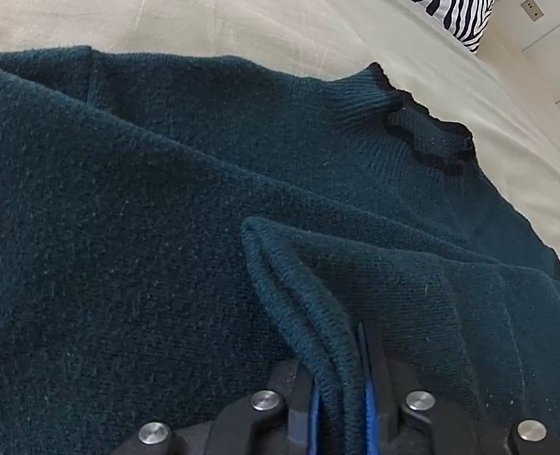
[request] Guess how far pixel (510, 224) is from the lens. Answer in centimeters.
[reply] 26.3
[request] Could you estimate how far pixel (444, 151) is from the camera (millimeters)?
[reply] 231
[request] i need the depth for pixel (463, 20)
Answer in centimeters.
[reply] 52.6
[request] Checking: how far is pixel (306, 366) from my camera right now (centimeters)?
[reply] 9.5
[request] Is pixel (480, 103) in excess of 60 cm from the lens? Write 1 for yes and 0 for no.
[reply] 0
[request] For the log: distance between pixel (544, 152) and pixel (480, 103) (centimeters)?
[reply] 21.1
